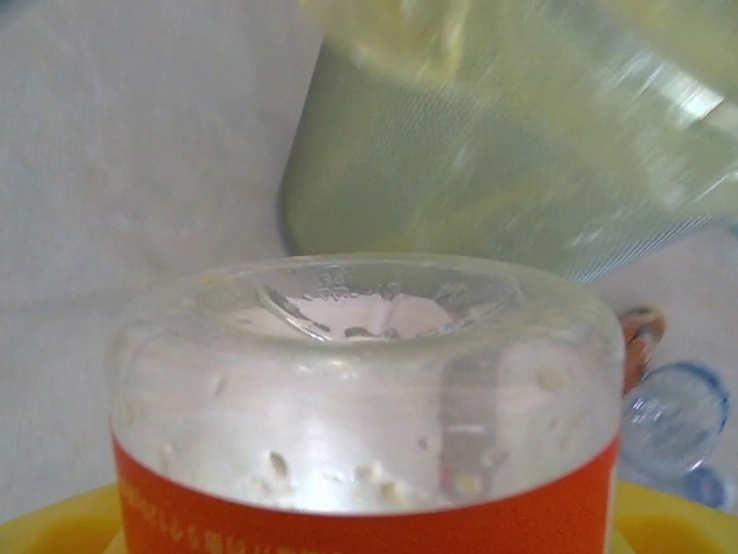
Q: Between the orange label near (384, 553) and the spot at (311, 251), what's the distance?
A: 31.2 cm
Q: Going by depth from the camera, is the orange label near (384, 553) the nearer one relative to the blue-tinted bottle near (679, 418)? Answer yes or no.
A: Yes
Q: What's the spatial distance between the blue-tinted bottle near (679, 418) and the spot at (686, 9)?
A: 33.6 cm
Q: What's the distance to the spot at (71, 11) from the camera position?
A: 40.8 cm
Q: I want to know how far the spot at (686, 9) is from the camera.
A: 14.3 cm
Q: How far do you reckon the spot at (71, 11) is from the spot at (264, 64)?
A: 15.3 cm
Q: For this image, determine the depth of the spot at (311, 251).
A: 35.5 cm
